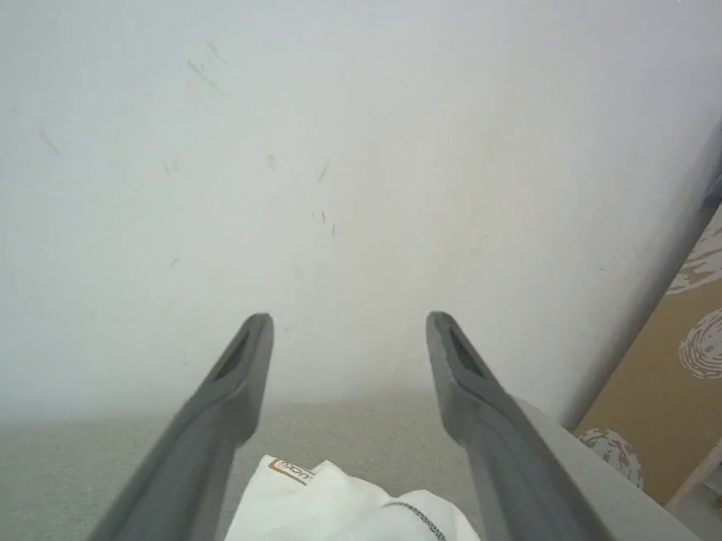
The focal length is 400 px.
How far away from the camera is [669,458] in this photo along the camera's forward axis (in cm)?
86.2

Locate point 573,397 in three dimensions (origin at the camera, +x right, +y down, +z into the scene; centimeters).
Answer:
(55.6, 33.6, 103.2)

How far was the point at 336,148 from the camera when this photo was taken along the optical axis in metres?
0.44

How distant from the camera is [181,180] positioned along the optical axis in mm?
388

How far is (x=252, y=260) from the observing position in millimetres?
461

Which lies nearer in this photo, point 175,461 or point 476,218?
point 175,461

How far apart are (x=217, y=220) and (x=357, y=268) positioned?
191 millimetres

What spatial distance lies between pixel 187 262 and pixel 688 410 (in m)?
1.05

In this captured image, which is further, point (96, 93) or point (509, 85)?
point (509, 85)

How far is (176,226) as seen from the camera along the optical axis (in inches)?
16.01

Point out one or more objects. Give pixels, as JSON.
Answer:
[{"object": "shirt", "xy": [334, 518]}]

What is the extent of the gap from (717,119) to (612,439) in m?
0.76

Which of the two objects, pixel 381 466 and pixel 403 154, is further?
pixel 403 154

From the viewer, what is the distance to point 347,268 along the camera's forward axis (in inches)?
20.68

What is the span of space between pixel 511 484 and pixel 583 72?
65.1cm

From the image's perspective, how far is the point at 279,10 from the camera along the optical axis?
35.7 centimetres

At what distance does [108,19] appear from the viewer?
0.31 metres

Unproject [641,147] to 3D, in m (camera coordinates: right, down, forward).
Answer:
(0.497, -0.217, 0.685)
